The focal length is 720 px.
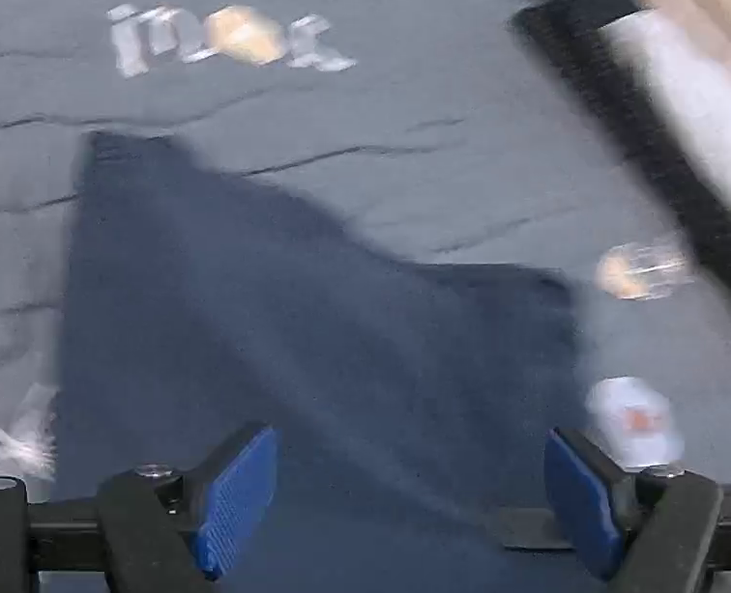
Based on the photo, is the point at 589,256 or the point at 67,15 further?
the point at 589,256

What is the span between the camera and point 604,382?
0.46 m

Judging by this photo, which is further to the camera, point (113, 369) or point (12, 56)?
point (12, 56)

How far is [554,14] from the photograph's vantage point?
0.74 metres

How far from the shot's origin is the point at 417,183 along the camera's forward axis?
1.611 feet

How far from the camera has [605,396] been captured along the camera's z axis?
45.3 cm

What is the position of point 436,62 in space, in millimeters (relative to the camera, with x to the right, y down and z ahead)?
(62, -210, 623)

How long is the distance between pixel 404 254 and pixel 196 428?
0.20 meters

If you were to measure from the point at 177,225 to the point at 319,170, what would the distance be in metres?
0.14

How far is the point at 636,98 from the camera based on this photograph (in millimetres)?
684

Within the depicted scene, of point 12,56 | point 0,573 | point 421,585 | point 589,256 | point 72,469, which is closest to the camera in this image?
point 0,573

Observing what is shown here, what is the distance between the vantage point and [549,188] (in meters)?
0.58

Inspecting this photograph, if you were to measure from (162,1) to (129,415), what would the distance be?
326 mm

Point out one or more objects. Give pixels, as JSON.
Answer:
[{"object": "navy blue garment", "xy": [295, 341]}]

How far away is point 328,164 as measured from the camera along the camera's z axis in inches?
17.82

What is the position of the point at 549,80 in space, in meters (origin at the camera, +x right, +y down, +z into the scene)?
(0.194, -0.229, 0.728)

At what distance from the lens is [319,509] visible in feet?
0.94

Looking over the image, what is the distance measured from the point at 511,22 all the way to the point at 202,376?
0.64m
